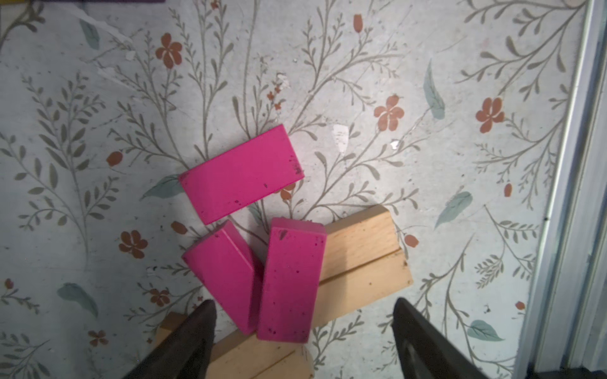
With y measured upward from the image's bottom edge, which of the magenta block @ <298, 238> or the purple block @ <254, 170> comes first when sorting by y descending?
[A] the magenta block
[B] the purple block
[B] the purple block

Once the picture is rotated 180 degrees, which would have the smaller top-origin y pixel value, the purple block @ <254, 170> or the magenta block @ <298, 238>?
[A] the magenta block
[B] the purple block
[A] the magenta block

